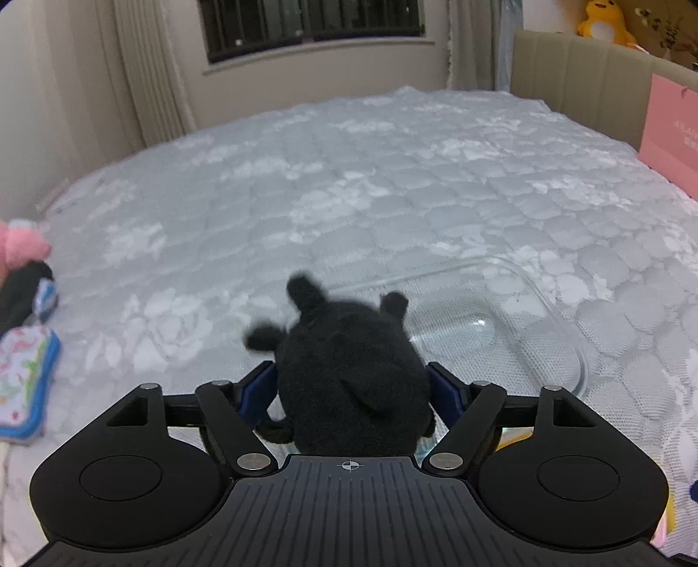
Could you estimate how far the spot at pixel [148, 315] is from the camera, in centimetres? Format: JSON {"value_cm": 31.2}
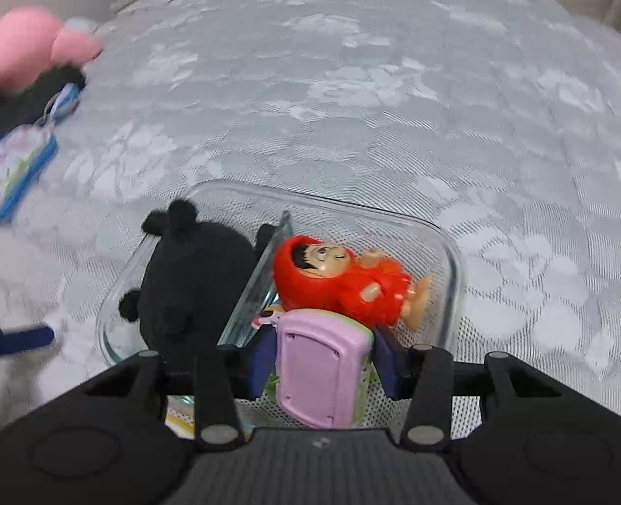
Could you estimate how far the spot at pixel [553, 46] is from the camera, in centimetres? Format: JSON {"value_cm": 46.3}
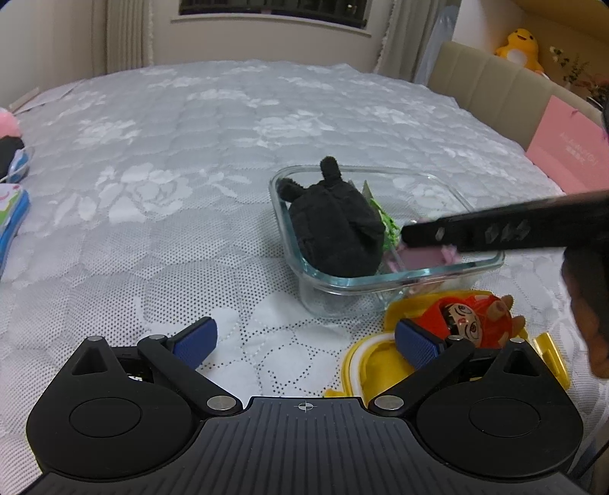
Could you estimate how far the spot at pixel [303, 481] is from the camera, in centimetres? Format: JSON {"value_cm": 3.9}
